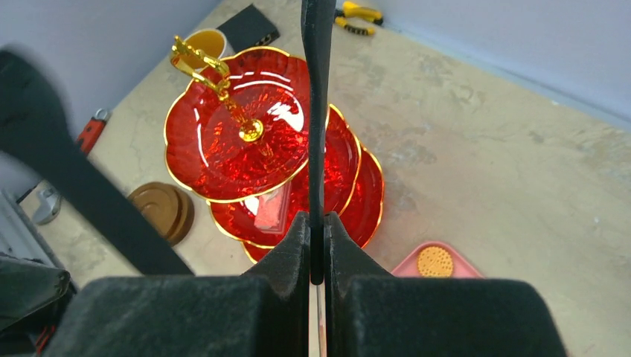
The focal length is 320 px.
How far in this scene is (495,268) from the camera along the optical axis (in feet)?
1.395

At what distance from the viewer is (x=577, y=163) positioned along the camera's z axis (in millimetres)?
453

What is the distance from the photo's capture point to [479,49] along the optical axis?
1.795 ft

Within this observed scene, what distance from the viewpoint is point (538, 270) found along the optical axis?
41.4 centimetres

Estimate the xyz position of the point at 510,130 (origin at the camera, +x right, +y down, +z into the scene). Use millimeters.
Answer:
(289, -81, 490)

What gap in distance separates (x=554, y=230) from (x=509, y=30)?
306mm

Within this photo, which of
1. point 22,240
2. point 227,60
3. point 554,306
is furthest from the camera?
point 22,240

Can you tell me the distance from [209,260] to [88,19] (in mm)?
507

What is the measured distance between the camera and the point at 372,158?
1.550ft

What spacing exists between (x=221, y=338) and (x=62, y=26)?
0.768 metres

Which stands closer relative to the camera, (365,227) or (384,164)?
(365,227)

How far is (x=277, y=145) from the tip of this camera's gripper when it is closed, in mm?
155

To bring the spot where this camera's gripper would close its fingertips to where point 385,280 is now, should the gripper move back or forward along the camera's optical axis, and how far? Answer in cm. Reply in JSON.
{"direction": "back", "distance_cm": 11.6}

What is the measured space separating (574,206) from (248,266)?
0.468 m

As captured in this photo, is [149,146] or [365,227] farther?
[149,146]

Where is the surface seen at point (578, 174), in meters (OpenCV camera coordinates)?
(0.360, -0.013, 0.447)

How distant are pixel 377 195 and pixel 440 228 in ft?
0.334

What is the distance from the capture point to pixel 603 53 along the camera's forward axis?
0.432 metres

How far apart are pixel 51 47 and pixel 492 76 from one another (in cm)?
77.3

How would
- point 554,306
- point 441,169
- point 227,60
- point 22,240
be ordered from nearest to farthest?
1. point 227,60
2. point 554,306
3. point 441,169
4. point 22,240

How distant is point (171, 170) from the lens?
0.283m

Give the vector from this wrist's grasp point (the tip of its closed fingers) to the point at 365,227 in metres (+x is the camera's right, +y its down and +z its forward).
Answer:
(0.062, 0.045, 0.298)

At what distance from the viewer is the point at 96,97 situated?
0.672 m

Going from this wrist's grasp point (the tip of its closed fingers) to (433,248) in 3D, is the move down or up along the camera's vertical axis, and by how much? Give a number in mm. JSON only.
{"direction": "down", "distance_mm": 73}

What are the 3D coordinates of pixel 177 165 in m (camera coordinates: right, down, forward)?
(-0.130, -0.017, 0.290)

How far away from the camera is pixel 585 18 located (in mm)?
413

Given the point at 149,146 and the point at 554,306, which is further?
the point at 149,146
